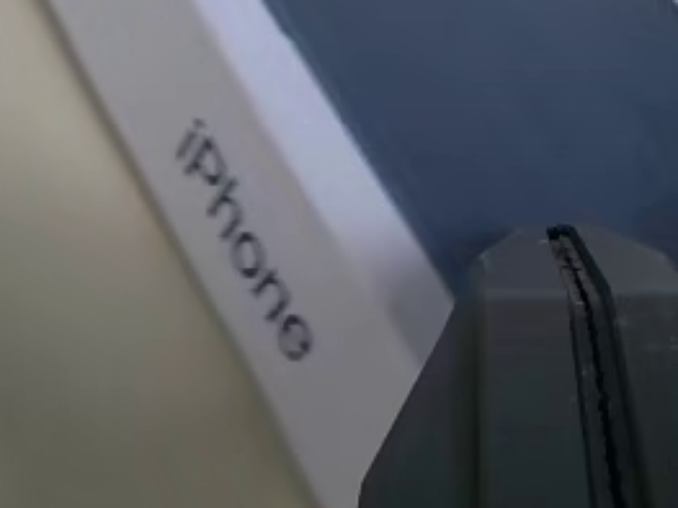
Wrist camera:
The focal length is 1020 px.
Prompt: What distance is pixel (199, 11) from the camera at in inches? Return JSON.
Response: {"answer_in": 4.4}

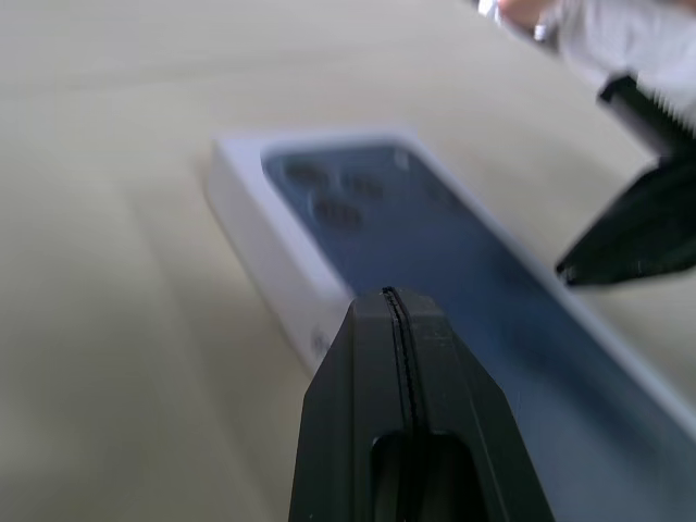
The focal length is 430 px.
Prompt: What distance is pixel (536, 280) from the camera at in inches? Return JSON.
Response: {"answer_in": 5.7}

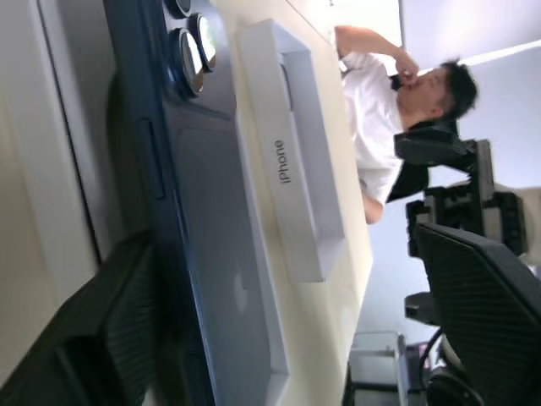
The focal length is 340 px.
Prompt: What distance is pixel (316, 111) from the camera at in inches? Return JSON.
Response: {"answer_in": 12.0}

